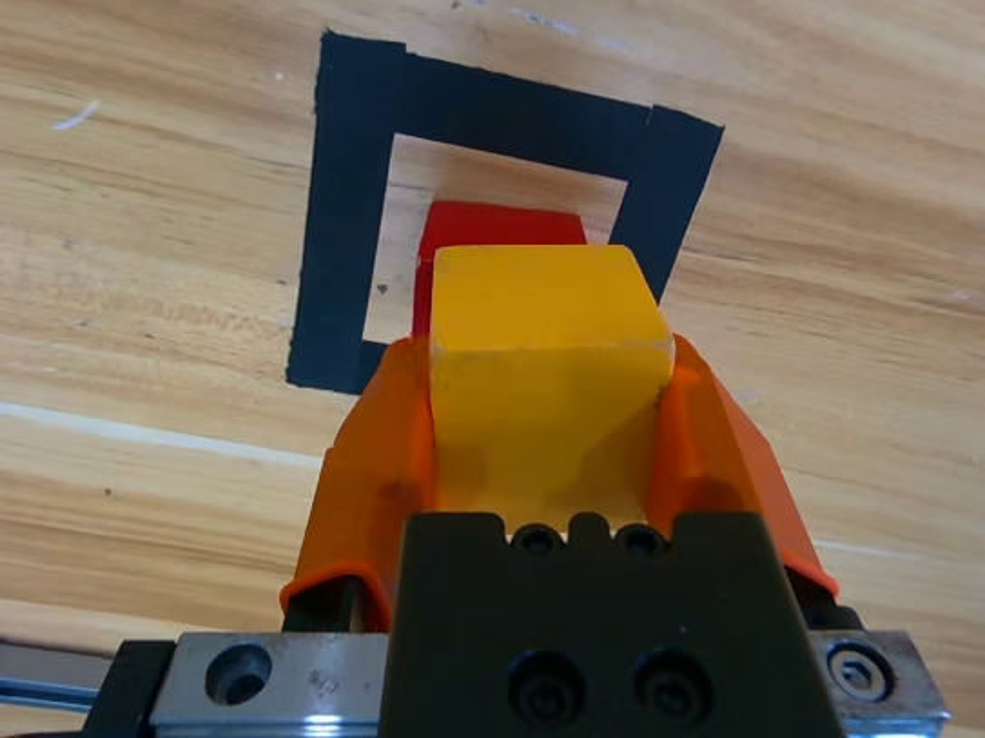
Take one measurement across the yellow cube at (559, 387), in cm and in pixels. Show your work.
True size ~ 3.8 cm
Edge pixels: (430, 387), (664, 387)
Size in the image = 664 - 430 = 234 px
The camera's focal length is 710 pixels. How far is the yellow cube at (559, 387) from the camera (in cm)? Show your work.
Depth = focal length * true size / size in the image = 710 * 3.8 / 234 = 11.5 cm
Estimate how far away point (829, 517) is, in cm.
24.7
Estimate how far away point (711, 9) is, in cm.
16.9
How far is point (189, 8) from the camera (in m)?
0.166
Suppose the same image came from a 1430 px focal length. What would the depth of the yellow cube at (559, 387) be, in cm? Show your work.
Depth = focal length * true size / size in the image = 1430 * 3.8 / 234 = 23.2 cm
